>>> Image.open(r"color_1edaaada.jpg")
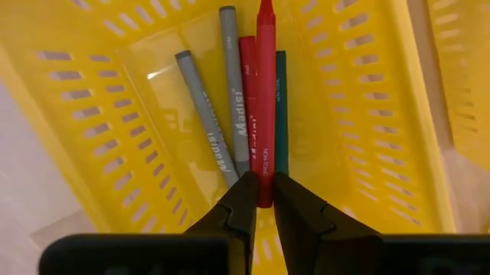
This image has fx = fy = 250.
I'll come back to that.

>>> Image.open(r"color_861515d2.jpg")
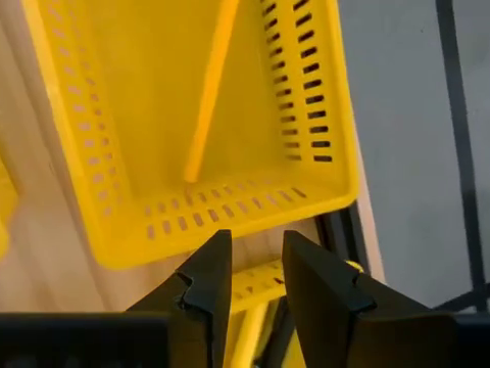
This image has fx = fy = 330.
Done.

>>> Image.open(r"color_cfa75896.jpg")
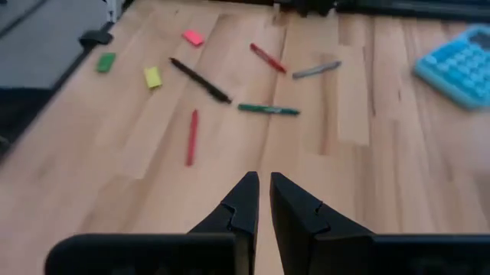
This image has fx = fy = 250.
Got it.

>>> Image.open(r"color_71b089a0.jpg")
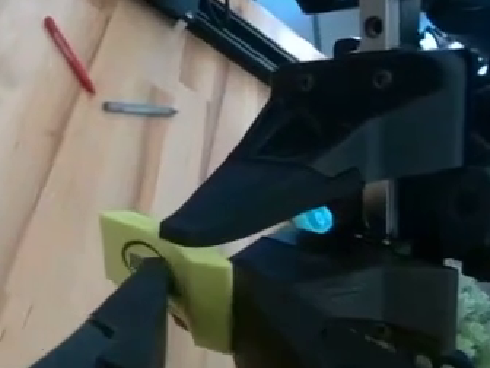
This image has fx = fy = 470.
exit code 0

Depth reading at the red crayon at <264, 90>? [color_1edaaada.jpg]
0.095 metres
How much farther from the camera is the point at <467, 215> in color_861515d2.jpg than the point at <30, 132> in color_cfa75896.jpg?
0.983 metres
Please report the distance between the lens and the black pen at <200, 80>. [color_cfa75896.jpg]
0.390 metres
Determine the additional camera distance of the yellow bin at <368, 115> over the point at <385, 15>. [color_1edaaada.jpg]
0.028 metres
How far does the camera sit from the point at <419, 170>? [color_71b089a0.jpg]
0.134 metres
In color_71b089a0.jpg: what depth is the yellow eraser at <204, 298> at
0.100 metres
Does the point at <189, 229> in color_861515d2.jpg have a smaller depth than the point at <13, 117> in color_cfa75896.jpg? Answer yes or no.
yes
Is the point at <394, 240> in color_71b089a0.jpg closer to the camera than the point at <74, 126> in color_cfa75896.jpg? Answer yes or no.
yes
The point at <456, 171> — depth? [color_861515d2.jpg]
1.293 metres
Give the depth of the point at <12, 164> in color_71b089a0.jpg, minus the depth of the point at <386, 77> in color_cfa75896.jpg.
-0.061 metres
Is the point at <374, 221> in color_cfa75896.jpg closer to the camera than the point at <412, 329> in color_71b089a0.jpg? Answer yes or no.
no
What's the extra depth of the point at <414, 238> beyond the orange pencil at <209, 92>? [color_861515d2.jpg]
1.092 metres
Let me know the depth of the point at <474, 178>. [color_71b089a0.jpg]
0.152 metres
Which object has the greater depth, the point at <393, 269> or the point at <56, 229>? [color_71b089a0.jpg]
the point at <56, 229>
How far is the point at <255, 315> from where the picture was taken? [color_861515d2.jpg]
0.186 metres
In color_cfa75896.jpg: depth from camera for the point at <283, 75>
0.397 metres
